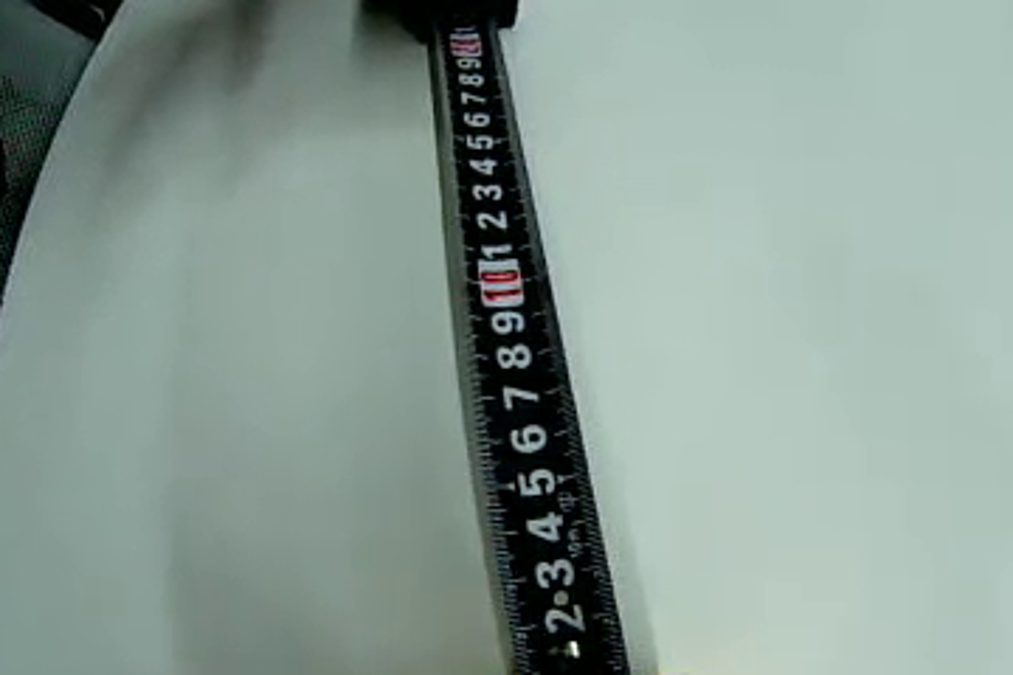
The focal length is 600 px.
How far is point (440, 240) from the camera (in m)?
0.162
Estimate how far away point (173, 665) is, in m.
0.125
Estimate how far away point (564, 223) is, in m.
0.163
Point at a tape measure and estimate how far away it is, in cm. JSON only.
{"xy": [541, 530], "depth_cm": 11.8}
